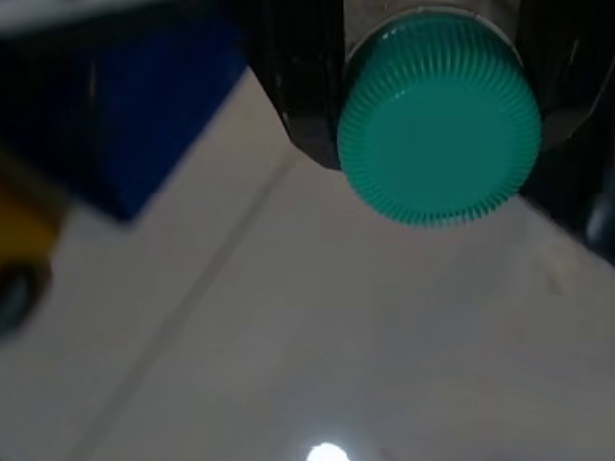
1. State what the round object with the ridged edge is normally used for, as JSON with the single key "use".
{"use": "closing a bottle or container"}
2. hey which is further back, the spot at pixel column 296, row 2 or the spot at pixel column 173, row 251
The spot at pixel column 173, row 251.
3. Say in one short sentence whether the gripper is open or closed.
The gripper is partly open, with its jaws around an object.
4. How far is the green cap @ column 440, row 141 away from the spot at pixel column 296, row 2?
Approximately 1.0 in.
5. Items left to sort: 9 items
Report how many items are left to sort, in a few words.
9 items
6. I'm trying to tell which is farther from the camera, the green cap @ column 440, row 141 or the spot at pixel column 79, row 238.
The spot at pixel column 79, row 238.
7. Which of these two is further from the camera: the spot at pixel column 91, row 270, the spot at pixel column 612, row 224?
The spot at pixel column 91, row 270.
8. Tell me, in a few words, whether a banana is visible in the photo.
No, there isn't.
